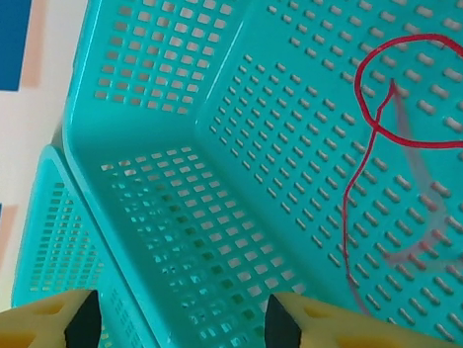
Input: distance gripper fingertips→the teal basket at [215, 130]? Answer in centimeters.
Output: about 22.9 cm
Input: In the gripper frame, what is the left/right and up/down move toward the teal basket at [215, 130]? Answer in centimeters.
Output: right: 2.7 cm, down: 4.0 cm
